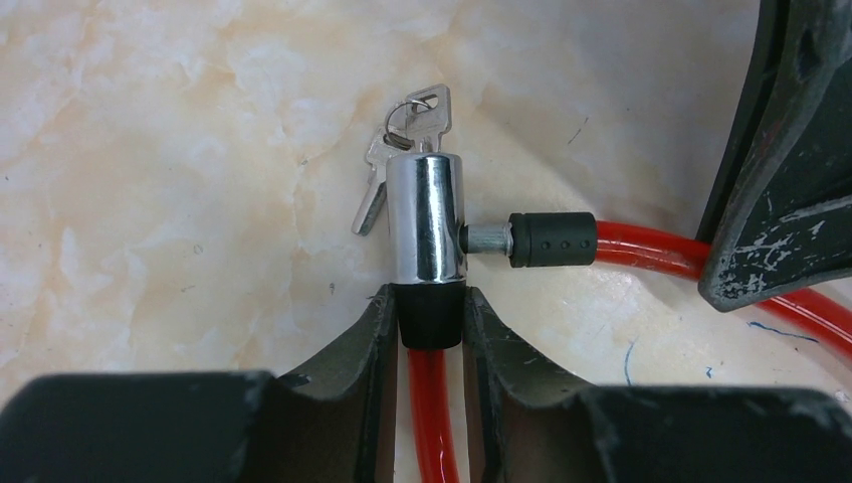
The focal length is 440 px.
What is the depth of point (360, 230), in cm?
15.5
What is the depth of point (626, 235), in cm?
13.8
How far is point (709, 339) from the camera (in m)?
0.151
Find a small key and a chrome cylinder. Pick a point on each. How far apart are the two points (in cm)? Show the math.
Small key: at (377, 196), depth ~ 15.4 cm
Chrome cylinder: at (424, 173), depth ~ 12.9 cm
Offset in the image plane ~ 1.8 cm
Depth offset = 15.4 - 12.9 = 2.5 cm
Total distance = sqrt(offset in the image plane**2 + depth offset**2) = sqrt(1.8**2 + 2.5**2) = 3.1 cm
